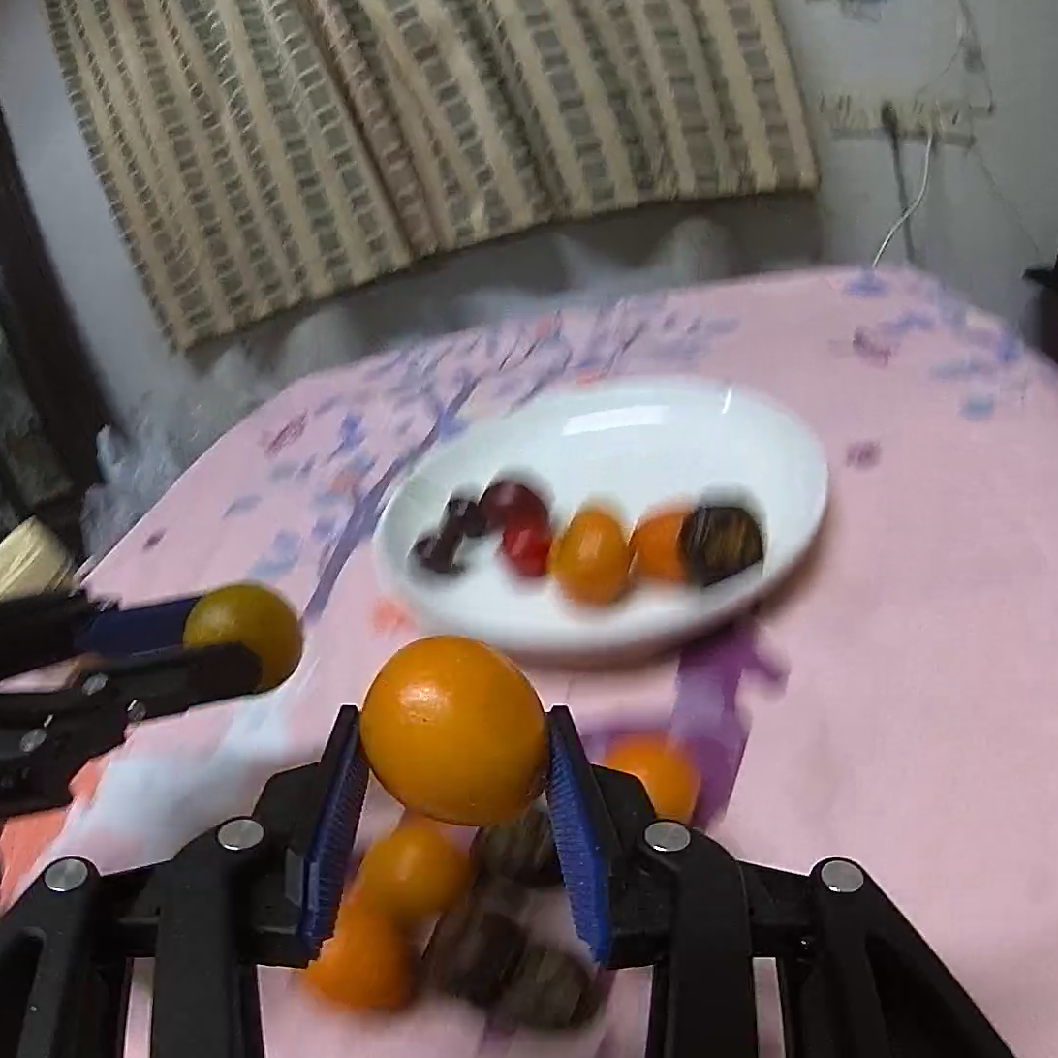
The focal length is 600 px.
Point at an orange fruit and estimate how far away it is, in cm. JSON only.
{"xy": [454, 741], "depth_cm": 9.9}
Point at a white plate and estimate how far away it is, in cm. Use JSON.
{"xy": [637, 444], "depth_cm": 38.6}
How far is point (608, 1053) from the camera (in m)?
0.131
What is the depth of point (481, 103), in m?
0.771
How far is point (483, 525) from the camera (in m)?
0.343
